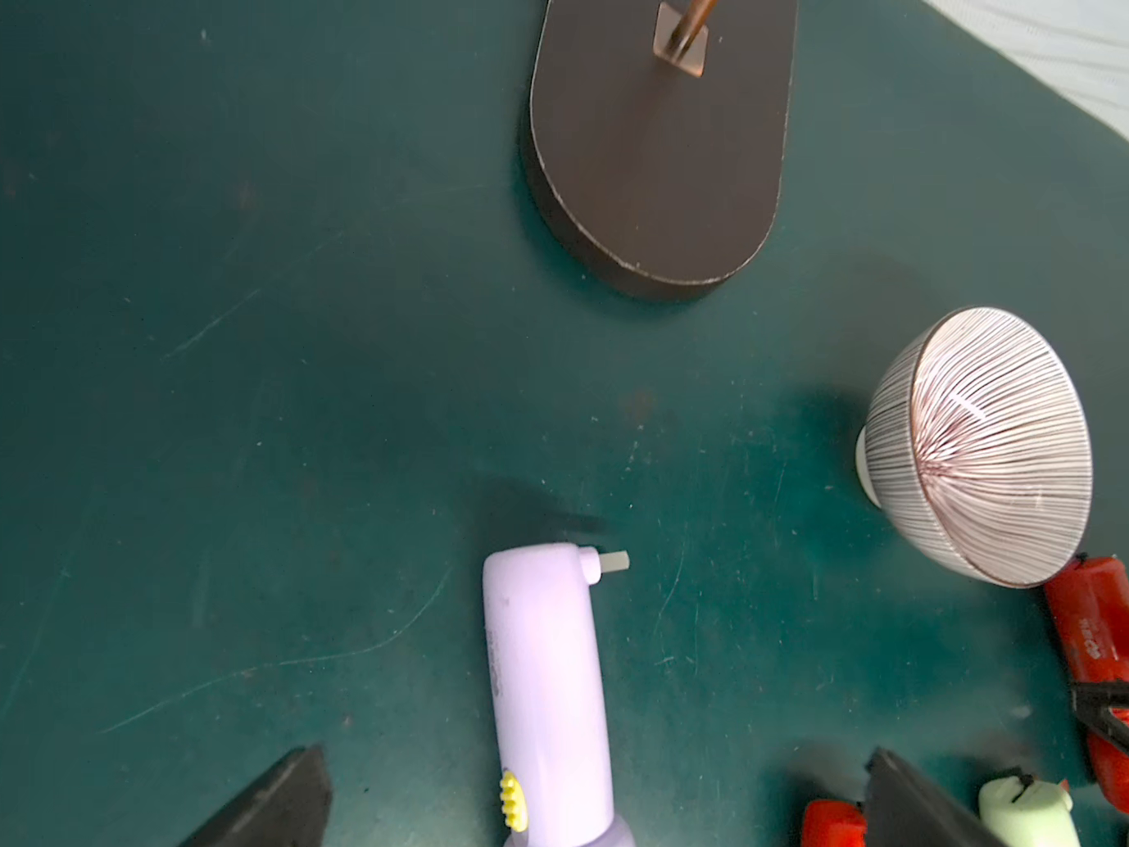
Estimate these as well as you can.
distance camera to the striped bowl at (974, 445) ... 27.4 centimetres.
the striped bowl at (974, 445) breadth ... 11.5 centimetres.
